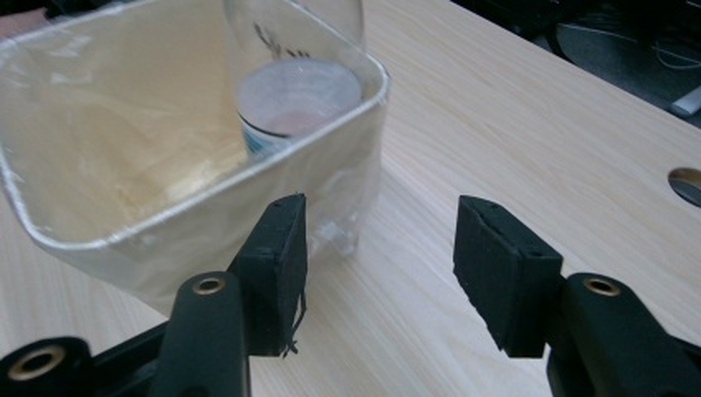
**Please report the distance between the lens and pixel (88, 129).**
The depth is 8.8 inches.

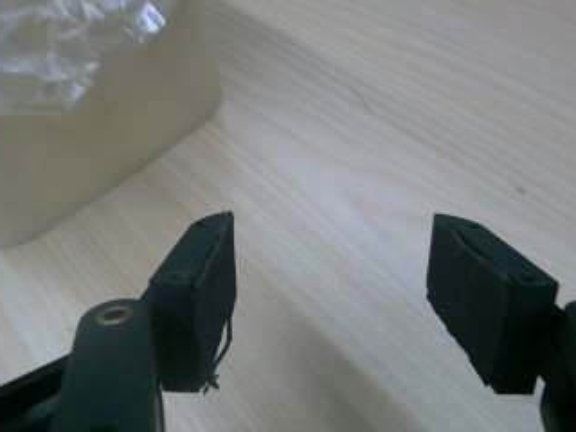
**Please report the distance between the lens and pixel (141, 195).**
The depth is 7.2 inches.

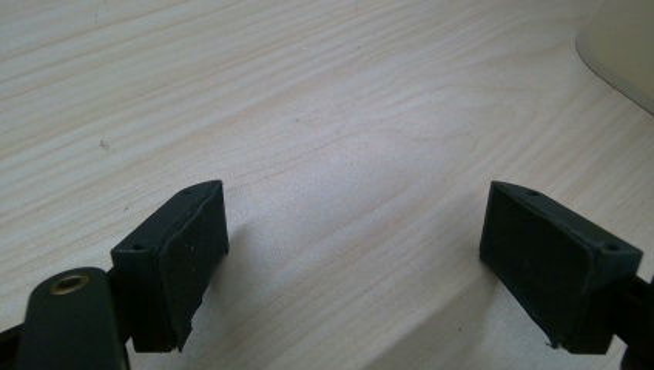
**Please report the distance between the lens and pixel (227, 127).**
The depth is 5.2 inches.

